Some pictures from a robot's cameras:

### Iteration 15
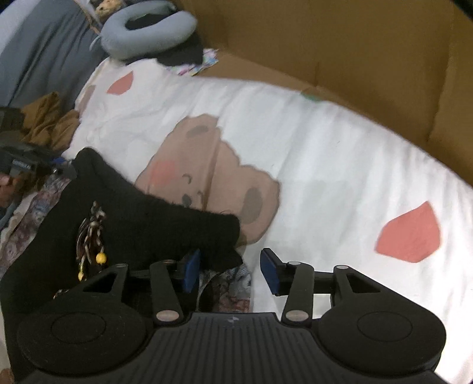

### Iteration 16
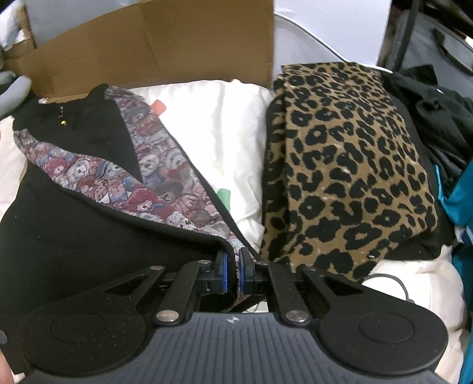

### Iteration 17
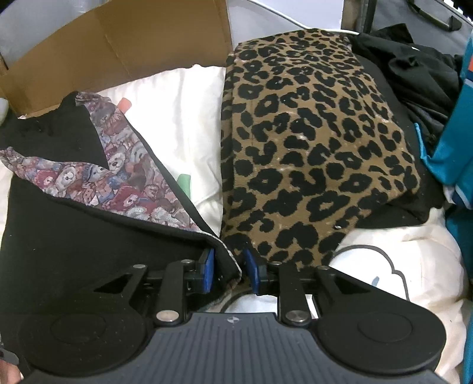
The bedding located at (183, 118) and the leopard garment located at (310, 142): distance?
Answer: 7.1 in
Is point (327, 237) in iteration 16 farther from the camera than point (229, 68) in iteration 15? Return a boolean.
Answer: false
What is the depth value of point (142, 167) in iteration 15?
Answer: 10.6 in
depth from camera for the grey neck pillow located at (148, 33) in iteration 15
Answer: 15.0 in
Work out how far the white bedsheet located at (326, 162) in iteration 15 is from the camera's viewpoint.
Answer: 8.1 in
